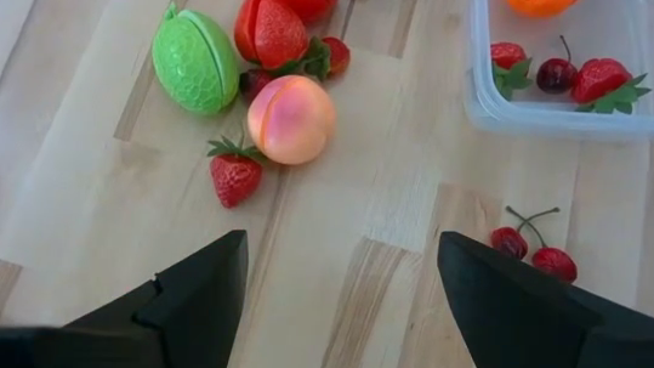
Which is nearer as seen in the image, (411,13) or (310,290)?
(310,290)

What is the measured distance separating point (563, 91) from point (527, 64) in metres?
0.040

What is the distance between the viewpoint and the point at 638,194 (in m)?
0.268

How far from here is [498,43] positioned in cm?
25.8

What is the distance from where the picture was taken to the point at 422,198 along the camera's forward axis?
0.261 m

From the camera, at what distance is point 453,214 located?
0.851ft

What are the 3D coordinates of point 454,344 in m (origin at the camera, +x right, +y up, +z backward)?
(0.077, -0.098, -0.243)

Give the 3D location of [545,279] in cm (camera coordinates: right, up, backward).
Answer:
(4.2, -1.8, -7.7)

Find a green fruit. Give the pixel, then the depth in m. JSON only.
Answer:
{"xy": [195, 62], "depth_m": 0.229}

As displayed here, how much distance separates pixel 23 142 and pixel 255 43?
17.4cm

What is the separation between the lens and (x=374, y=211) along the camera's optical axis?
258mm

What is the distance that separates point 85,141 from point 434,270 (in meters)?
0.247

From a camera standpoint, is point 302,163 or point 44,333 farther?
point 302,163

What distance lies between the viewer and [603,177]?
269 millimetres

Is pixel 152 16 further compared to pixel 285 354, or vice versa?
pixel 152 16

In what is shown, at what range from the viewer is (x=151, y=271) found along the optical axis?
0.798 ft

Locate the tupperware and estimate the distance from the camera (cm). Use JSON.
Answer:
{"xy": [488, 109], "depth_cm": 21.2}

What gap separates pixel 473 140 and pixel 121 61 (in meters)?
0.253

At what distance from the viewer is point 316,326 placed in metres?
0.241
